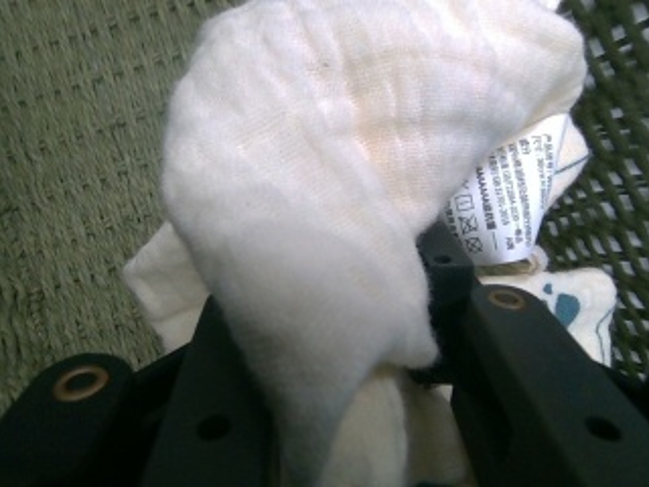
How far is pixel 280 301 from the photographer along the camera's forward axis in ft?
0.21

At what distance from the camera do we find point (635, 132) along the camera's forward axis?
0.17m

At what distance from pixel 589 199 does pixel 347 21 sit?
0.16 m

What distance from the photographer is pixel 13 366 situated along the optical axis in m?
0.17

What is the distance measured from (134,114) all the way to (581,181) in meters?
0.22

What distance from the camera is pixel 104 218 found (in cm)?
21.4

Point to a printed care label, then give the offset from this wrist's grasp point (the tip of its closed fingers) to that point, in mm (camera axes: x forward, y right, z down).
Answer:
[512, 187], offset (2, 43, -9)

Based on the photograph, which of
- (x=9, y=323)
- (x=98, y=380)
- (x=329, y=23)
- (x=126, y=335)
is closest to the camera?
(x=98, y=380)

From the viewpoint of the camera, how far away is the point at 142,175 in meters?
0.22

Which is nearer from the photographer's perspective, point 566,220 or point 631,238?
point 631,238

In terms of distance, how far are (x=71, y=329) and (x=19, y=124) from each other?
0.11 m

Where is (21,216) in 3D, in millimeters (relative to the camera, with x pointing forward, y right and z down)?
(210, -147, -13)

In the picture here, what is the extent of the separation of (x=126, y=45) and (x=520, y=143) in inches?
8.41

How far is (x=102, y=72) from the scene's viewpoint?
0.749 ft

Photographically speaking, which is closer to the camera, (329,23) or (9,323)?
(329,23)

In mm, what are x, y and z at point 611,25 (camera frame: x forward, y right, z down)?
(165, 108, -82)

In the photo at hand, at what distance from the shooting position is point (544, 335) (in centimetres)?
7.0

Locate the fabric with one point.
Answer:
(317,203)

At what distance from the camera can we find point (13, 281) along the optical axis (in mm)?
192
